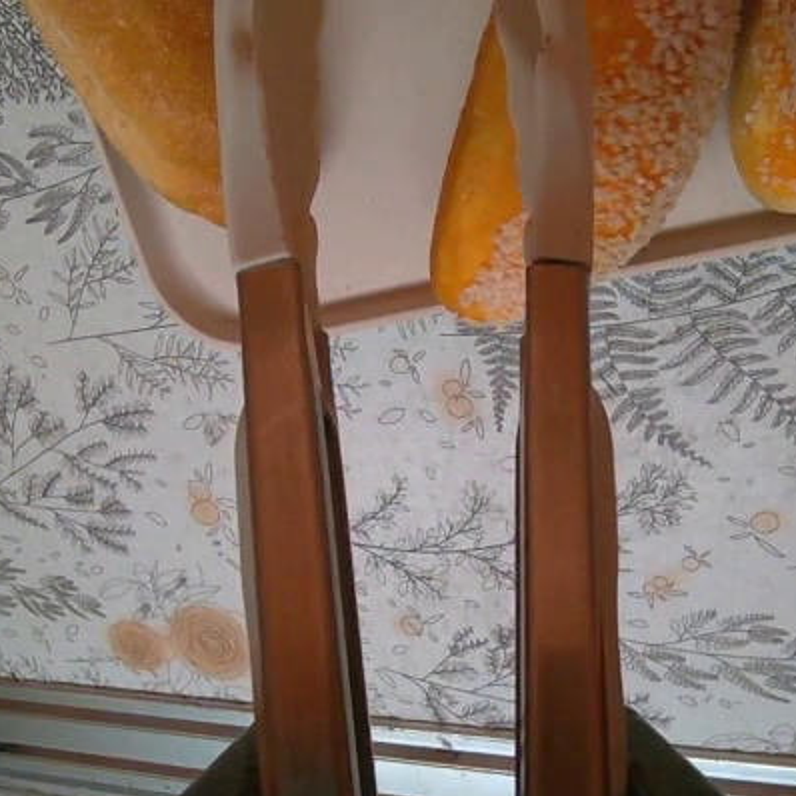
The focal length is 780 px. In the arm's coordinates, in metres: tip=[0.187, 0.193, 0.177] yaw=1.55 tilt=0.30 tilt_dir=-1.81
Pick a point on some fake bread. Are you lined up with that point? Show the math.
Fake bread: pixel (647, 101)
Where the gripper would land: (445, 748)
Offset right in the image ≈ 0.012 m
Offset up in the image ≈ 0.076 m
Image right, in the arm's axes = (cos(yaw), sin(yaw)) = (cos(1.55), sin(1.55)) = (0.021, 1.000)
Image up, in the arm's axes = (-sin(yaw), cos(yaw)) = (-1.000, 0.021)
Move = offset right × image right + offset up × image up = 0.012 × (0.021, 1.000) + 0.076 × (-1.000, 0.021) = (-0.076, 0.014) m
Target = tip + move = (0.187, 0.193) + (-0.076, 0.014) = (0.111, 0.207) m
Distance to move = √((-0.076)² + 0.014²) = 0.077 m
Lined up (within 0.02 m)? 0.077 ≥ 0.02, so no
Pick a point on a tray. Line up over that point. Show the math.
Tray: pixel (389, 121)
Where the gripper would land: (445, 748)
Offset right in the image ≈ -0.064 m
Offset up in the image ≈ 0.077 m
Image right, in the arm's axes = (cos(yaw), sin(yaw)) = (cos(1.55), sin(1.55)) = (0.021, 1.000)
Image up, in the arm's axes = (-sin(yaw), cos(yaw)) = (-1.000, 0.021)
Move = offset right × image right + offset up × image up = -0.064 × (0.021, 1.000) + 0.077 × (-1.000, 0.021) = (-0.078, -0.062) m
Target = tip + move = (0.187, 0.193) + (-0.078, -0.062) = (0.109, 0.131) m
Distance to move = √((-0.078)² + (-0.062)²) = 0.100 m
Lined up before moving (within 0.02 m)? 0.100 ≥ 0.02, so no
